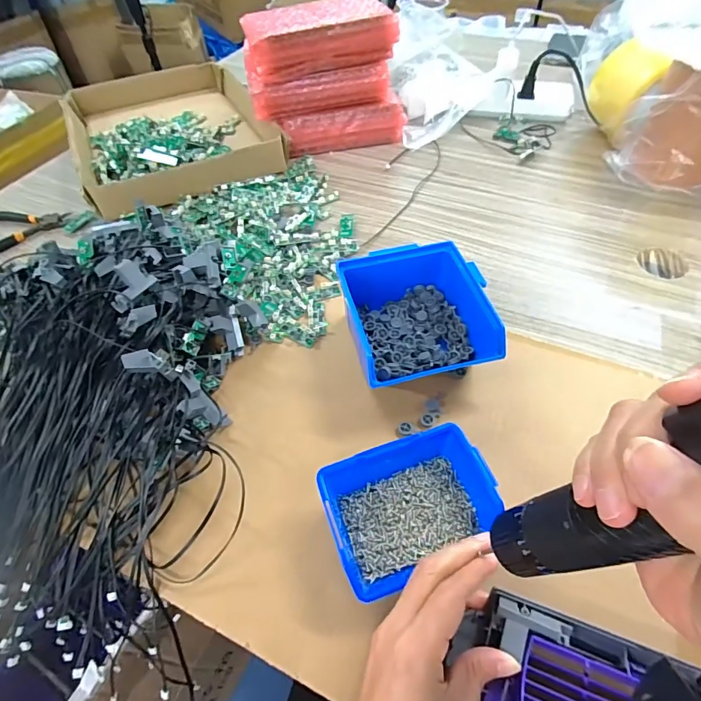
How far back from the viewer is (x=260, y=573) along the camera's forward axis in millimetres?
295

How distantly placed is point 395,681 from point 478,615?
84mm

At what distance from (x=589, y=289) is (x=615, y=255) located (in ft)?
0.25

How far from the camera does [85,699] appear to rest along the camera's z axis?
0.43 meters

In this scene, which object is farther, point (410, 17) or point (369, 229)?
point (410, 17)

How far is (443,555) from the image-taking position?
0.825 ft

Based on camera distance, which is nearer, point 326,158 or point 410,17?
point 326,158

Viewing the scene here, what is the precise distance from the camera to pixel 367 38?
58.3 cm

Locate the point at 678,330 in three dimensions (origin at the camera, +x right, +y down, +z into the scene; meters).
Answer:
(0.325, -0.020, 0.419)

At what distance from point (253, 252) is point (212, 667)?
645mm

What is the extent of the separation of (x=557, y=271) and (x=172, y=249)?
418mm

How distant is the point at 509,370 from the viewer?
0.39 meters

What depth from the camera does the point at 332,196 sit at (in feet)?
1.92

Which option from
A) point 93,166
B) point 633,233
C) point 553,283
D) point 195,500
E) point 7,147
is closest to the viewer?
point 195,500

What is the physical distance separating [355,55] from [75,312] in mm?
512

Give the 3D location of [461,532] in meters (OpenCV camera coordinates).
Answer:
(0.076, 0.124, 0.289)

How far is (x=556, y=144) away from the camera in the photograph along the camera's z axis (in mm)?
666

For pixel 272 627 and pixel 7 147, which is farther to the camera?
pixel 7 147

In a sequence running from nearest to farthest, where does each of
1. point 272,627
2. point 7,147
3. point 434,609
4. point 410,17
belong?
1. point 434,609
2. point 272,627
3. point 410,17
4. point 7,147

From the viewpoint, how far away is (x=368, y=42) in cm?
58.7

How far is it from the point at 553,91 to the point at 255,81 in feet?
1.66

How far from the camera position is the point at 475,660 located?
23.8 centimetres

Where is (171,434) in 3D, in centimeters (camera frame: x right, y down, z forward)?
(-13.9, 6.5, 32.7)
